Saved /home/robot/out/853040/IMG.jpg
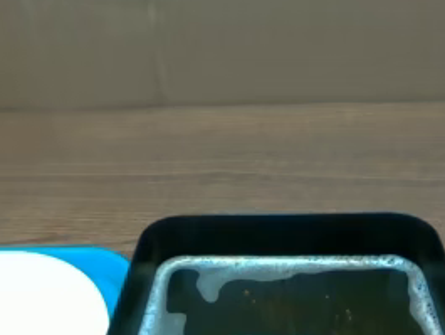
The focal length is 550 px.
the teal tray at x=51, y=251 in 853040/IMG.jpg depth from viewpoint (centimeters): 40
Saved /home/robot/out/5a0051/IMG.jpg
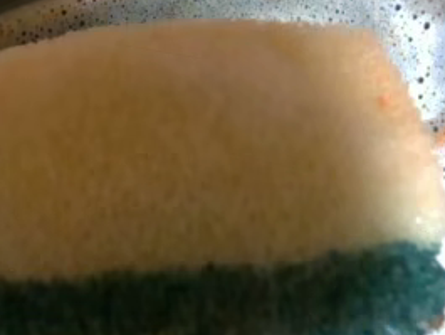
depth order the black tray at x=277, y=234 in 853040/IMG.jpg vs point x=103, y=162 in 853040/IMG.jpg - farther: point x=103, y=162 in 853040/IMG.jpg
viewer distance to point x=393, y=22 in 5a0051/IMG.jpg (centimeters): 15
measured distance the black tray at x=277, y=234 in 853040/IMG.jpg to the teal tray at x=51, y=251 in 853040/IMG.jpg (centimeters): 17
